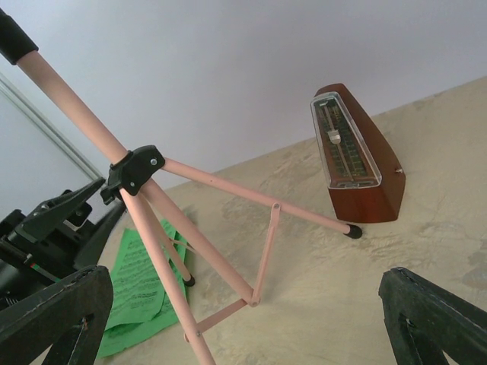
How should the pink pole located at 173,166 be displaced, using the camera's left/right, up/down and forward/back directions, so that it sits where the wooden metronome located at 366,176 is? In centimetres, please.
Answer:
right: 24.0, then down: 0.8, then forward: 10.9
width of the wooden metronome more than 4 cm? True or false?
Answer:
True.
